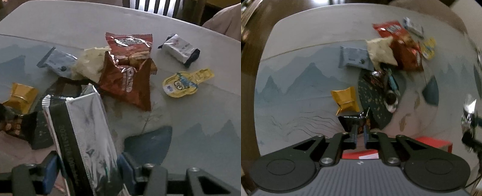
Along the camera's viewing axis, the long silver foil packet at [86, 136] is 12.1cm out.
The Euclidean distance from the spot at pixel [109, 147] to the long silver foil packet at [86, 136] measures 1.7cm.
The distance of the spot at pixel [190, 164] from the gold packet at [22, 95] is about 31.1cm.
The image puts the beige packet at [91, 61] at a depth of 36.6cm.
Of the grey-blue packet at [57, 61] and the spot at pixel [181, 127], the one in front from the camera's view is the spot at pixel [181, 127].
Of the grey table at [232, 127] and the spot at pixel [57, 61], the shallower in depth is the grey table at [232, 127].
